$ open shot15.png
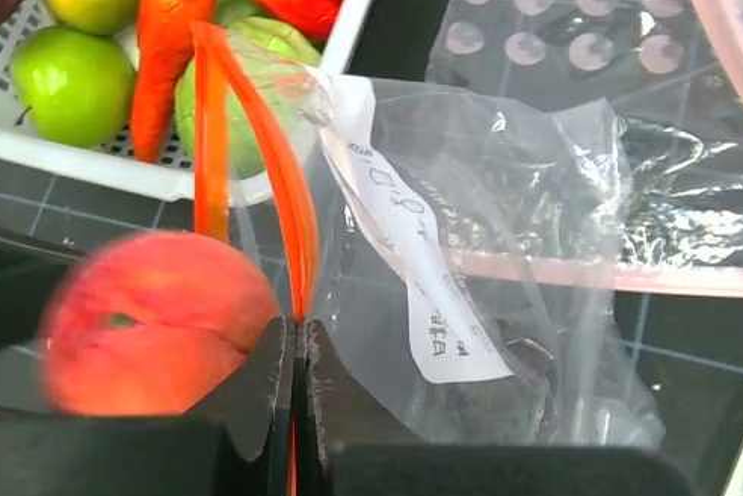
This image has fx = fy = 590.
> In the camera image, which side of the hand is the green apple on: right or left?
left
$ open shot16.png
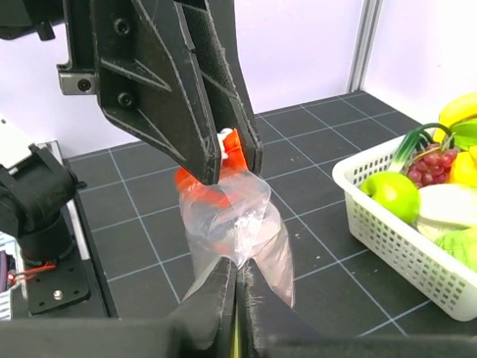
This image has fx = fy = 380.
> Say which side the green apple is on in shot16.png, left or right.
right
